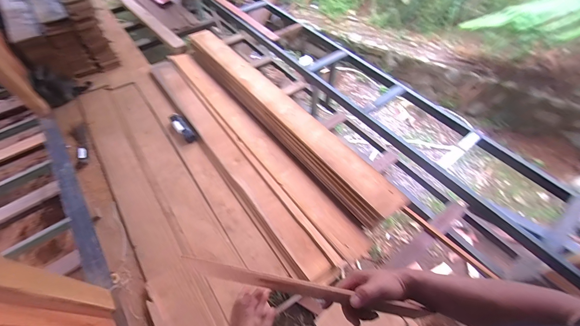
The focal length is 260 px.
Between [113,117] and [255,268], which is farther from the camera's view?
[113,117]

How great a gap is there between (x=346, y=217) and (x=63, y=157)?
5.774 feet

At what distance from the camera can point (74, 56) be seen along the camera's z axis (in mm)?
2023

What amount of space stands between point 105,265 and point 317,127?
1329 mm

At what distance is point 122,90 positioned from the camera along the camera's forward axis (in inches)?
81.98

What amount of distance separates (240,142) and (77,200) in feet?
3.219

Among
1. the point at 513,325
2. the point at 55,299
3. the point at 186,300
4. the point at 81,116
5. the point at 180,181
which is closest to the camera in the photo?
the point at 513,325

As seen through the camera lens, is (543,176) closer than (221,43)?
Yes

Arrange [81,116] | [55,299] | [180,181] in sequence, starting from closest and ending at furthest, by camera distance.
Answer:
1. [55,299]
2. [180,181]
3. [81,116]

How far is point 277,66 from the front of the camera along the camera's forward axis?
2.434 metres

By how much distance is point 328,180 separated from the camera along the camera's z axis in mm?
1513

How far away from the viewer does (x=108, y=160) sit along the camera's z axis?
168.8 cm

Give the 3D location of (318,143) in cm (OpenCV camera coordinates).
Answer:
(17.5, -11.8, 154.3)

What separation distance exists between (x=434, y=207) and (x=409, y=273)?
2.149 m

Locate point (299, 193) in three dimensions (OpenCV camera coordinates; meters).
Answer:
(0.054, 0.179, 1.489)

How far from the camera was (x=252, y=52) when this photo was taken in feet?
8.836

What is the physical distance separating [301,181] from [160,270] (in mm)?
873

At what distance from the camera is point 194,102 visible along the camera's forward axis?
6.331 feet

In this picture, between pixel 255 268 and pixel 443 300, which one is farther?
pixel 255 268

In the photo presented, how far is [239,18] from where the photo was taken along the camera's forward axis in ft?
6.799

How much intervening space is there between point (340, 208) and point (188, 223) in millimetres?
868

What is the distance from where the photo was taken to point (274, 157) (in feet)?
5.355

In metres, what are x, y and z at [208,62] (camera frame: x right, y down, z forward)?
(-0.668, -0.824, 2.102)
